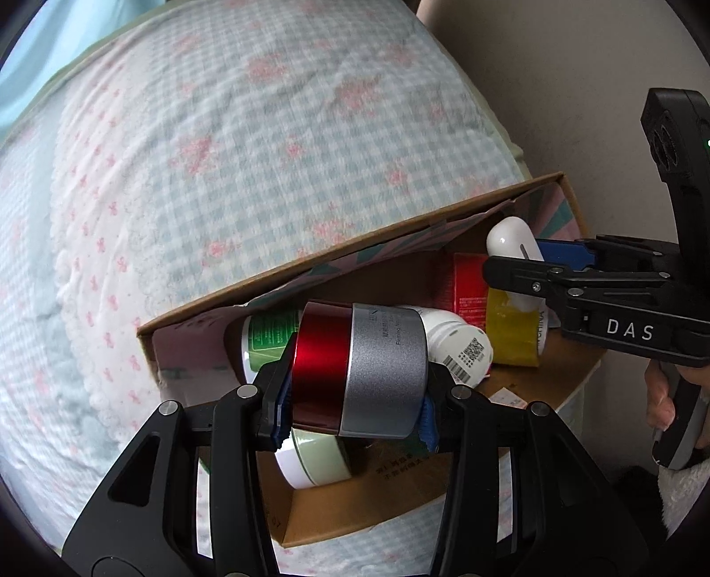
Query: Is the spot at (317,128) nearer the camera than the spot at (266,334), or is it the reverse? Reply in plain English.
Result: The spot at (266,334).
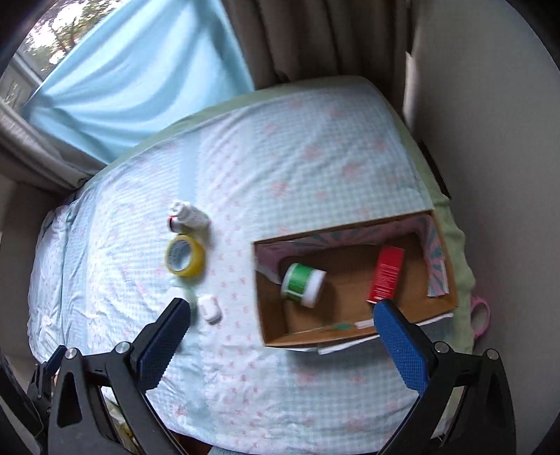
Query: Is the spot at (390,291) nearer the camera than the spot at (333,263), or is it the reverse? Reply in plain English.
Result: The spot at (390,291).
